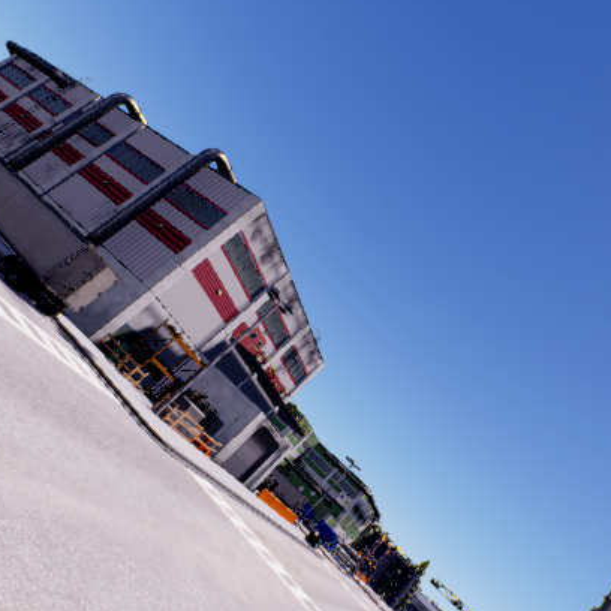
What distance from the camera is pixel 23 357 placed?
545 inches

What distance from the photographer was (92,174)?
138 feet

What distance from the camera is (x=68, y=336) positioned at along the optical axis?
25.5 metres

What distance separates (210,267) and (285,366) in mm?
17258

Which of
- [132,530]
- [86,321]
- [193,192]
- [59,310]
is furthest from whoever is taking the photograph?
[193,192]

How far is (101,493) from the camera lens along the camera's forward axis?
952 centimetres

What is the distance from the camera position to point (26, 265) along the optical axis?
24913mm

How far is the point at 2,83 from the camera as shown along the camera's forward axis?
5473 centimetres

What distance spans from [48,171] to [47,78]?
15.4 metres

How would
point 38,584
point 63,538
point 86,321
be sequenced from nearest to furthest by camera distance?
point 38,584 → point 63,538 → point 86,321

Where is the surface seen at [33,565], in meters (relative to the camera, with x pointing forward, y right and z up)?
(5.51, -3.13, -3.03)

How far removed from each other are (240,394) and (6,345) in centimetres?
2340

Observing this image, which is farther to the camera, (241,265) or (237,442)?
(241,265)

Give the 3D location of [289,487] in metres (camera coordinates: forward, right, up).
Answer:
(73.77, -2.39, -29.03)

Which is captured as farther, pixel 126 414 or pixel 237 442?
pixel 237 442

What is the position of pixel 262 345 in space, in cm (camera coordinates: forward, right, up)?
(4484, -385, -389)

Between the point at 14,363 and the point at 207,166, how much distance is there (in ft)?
96.4

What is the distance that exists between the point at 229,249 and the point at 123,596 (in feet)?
101

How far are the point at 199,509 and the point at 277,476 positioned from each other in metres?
62.3

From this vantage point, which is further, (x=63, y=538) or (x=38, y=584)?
(x=63, y=538)

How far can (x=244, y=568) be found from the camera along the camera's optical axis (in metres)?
14.6

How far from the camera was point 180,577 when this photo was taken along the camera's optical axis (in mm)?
9135

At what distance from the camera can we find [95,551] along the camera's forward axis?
7086 millimetres
